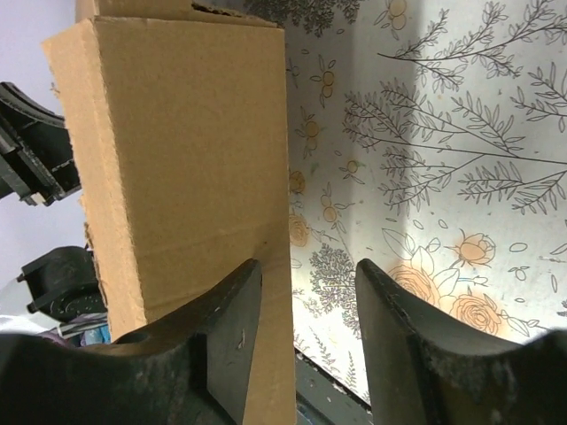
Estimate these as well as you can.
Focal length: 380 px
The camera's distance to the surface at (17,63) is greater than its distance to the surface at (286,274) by 48.9 cm.
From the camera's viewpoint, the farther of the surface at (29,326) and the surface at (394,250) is the surface at (29,326).
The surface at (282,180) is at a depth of 15.1 cm.
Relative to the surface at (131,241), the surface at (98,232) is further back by 3.5 cm.
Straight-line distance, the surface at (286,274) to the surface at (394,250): 9.7 cm.
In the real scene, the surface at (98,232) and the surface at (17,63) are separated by 66.0 cm, point to point.
